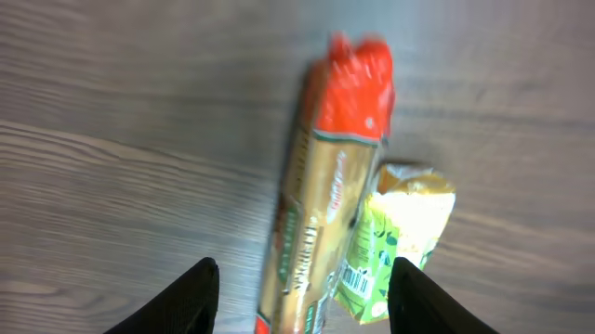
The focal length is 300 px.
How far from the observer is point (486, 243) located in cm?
28.7

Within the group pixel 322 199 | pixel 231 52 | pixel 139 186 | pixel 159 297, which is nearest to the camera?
pixel 159 297

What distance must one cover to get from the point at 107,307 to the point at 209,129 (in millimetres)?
220

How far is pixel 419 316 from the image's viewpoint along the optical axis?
0.066m

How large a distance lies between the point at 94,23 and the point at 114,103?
5.8 cm

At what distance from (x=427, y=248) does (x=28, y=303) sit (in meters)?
0.388

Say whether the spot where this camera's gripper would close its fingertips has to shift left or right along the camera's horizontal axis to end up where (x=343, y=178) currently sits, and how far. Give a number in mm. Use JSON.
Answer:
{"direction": "right", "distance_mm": 31}

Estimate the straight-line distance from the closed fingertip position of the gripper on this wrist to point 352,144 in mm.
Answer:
117

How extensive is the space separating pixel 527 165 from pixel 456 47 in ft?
0.408

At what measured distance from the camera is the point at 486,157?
0.850ft

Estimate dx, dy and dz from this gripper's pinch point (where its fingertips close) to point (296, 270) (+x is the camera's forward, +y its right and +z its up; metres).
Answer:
(0.130, -0.001, -0.043)

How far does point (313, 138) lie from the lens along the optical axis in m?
0.195

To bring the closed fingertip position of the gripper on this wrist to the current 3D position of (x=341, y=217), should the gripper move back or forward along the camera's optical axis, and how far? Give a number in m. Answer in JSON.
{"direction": "forward", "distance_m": 0.119}

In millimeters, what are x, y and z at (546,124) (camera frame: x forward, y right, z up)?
(251, 208, 37)

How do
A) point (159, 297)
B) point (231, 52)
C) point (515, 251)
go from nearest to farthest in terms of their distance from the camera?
point (159, 297) → point (231, 52) → point (515, 251)

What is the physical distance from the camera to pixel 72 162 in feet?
0.834

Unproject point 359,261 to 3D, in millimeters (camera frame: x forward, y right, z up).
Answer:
(246, 49, -76)

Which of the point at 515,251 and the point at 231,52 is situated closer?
the point at 231,52

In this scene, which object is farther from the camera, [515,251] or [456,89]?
[515,251]

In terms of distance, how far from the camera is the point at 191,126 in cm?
24.7

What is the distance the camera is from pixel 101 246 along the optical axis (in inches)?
11.06

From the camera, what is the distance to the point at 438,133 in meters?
0.252

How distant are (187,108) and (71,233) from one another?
16.6 cm

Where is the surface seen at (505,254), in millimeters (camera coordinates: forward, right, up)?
(291, 201, -85)

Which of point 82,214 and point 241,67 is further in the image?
point 82,214

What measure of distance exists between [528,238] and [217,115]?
1.016 feet

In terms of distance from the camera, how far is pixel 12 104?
0.781 feet
